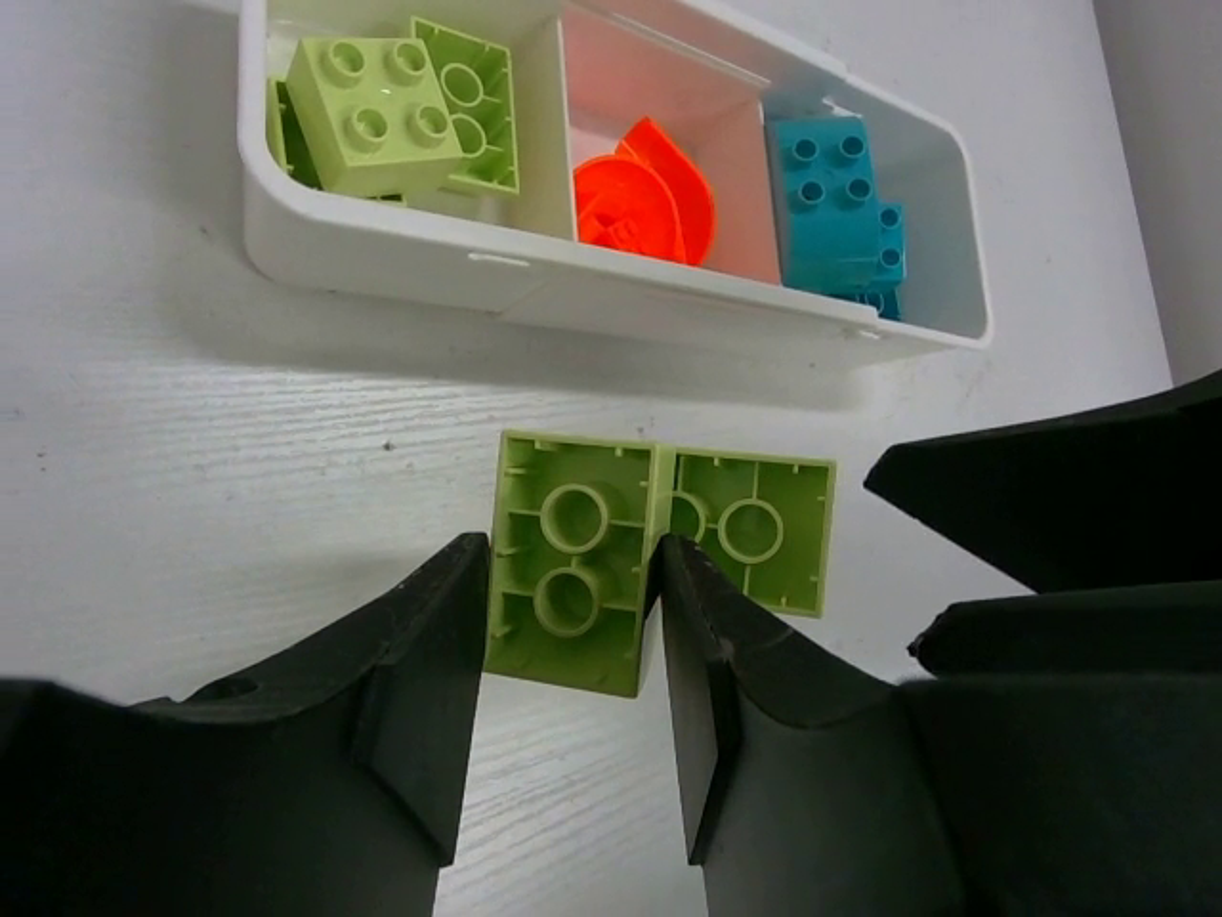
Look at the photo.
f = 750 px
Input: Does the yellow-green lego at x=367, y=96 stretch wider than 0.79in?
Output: yep
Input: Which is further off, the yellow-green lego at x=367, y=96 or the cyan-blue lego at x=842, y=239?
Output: the cyan-blue lego
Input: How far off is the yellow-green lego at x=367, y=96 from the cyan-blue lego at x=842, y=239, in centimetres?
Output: ~15.5cm
